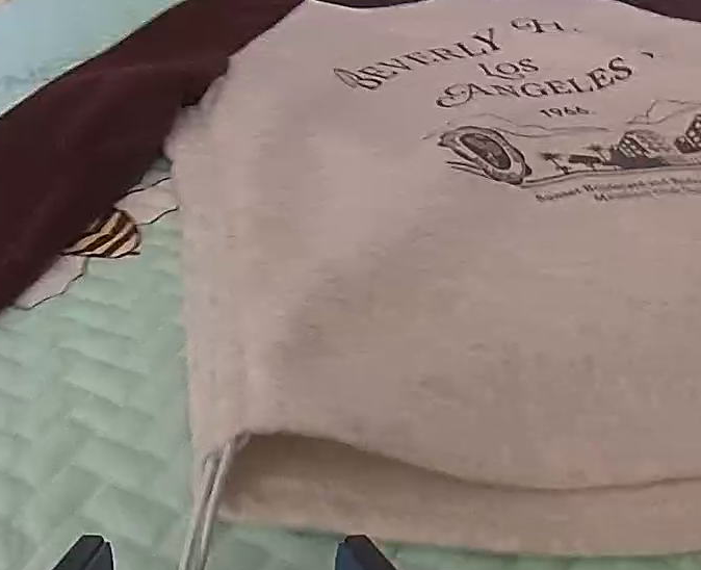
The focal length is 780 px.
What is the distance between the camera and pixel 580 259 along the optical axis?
0.992ft

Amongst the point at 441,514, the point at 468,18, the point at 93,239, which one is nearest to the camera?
the point at 441,514

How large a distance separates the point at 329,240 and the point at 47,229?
133mm

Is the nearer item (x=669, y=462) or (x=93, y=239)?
(x=669, y=462)

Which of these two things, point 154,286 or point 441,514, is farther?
point 154,286

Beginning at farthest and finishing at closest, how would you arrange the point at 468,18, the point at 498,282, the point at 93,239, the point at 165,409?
the point at 468,18 → the point at 93,239 → the point at 498,282 → the point at 165,409

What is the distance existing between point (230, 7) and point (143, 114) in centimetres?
18.2

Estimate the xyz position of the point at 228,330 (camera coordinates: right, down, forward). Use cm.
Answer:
(-4.1, 1.5, 25.8)

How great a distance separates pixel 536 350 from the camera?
0.853 ft

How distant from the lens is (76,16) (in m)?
0.640

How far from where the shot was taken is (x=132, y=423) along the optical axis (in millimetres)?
245

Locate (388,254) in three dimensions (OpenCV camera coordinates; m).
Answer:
(0.015, -0.012, 0.296)

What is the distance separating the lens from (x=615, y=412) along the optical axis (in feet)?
0.781

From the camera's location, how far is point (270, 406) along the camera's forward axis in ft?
0.726

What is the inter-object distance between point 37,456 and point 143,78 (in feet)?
0.747

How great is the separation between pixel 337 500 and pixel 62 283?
0.168 meters

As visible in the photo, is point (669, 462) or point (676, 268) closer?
point (669, 462)

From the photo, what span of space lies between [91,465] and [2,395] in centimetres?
5.4

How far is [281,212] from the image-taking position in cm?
31.5

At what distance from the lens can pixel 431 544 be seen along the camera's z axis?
0.203 meters

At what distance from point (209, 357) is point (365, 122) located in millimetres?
183

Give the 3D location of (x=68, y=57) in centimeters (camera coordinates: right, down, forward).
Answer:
(-20.7, -17.7, 54.3)

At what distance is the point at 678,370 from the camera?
0.830 ft
